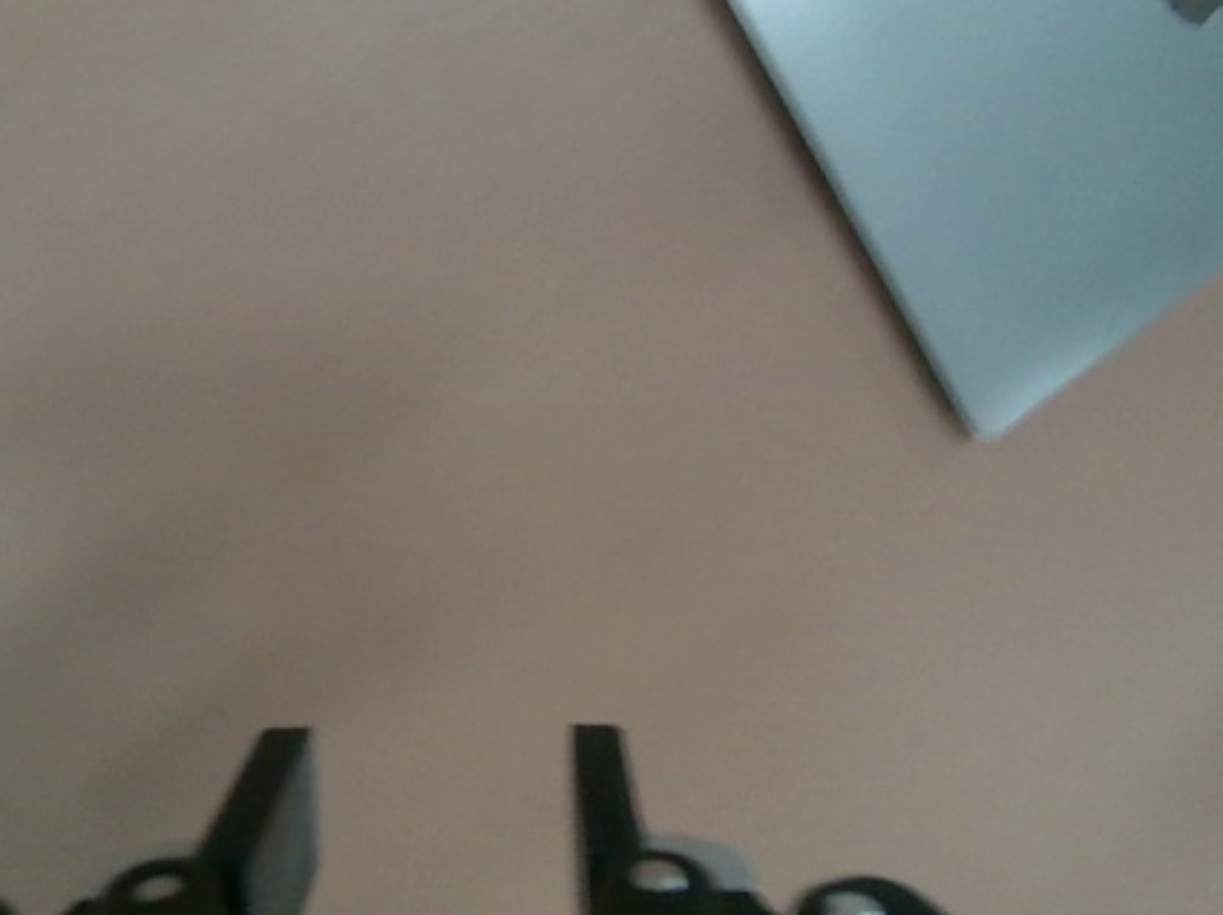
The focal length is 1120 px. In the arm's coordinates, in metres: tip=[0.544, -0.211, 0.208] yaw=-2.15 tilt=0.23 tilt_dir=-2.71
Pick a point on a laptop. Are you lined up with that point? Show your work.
Laptop: at (1080, 38)
Where the gripper would land: (354, 428)
Error right in the image: about 0.257 m
Error up in the image: about 0.121 m
Image right, in the arm's axes = (cos(yaw), sin(yaw)) = (cos(-2.15), sin(-2.15)) = (-0.547, -0.837)
Image up, in the arm's axes = (-sin(yaw), cos(yaw)) = (0.837, -0.547)
Move = error right * image right + error up * image up = 0.257 * (-0.547, -0.837) + 0.121 * (0.837, -0.547) = (-0.039, -0.281) m
Target = tip + move = (0.544, -0.211) + (-0.039, -0.281) = (0.505, -0.492) m
Length of the move = sqrt((-0.039)^2 + (-0.281)^2) = 0.284 m
Lined up (within 0.02 m)? 0.284 >= 0.02, so no
